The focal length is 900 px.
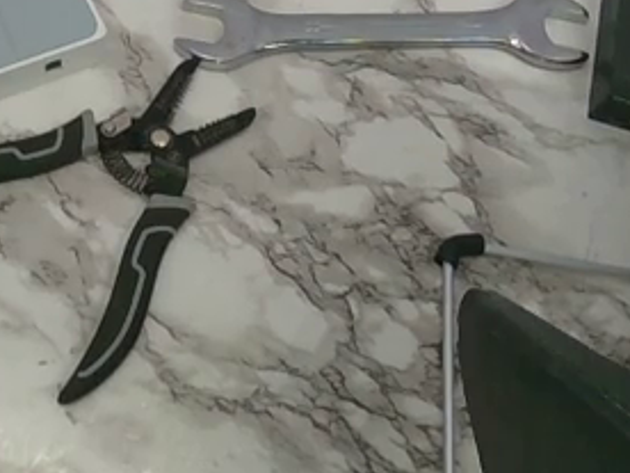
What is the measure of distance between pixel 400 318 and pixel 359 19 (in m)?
0.162

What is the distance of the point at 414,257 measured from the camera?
0.428 meters

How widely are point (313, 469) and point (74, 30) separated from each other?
231 millimetres

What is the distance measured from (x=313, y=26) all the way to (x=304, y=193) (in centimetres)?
9.5

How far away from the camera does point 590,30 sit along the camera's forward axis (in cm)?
50.1

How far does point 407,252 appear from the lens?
0.427 meters

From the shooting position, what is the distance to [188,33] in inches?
17.69

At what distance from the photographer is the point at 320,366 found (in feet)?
1.305

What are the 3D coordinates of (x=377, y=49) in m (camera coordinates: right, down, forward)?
(0.032, -0.098, 0.469)

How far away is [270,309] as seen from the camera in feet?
1.321

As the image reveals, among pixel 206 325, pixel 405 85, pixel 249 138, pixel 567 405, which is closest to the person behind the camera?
pixel 567 405

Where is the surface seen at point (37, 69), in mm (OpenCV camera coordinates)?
(-132, -79, 414)

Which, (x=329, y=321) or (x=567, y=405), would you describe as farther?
(x=329, y=321)

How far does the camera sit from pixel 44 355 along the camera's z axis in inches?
14.71

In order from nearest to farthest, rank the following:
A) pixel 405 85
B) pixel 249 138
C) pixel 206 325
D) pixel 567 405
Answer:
1. pixel 567 405
2. pixel 206 325
3. pixel 249 138
4. pixel 405 85

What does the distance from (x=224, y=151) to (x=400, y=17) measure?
0.126 meters

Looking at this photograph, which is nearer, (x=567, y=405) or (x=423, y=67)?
(x=567, y=405)

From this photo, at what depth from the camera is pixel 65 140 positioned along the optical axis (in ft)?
1.327

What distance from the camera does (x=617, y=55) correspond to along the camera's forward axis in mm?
469

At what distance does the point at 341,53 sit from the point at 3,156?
0.590 feet

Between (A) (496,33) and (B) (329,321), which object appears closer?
(B) (329,321)

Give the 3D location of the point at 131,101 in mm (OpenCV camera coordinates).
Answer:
(-90, -66, 427)

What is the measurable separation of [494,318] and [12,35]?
0.341m
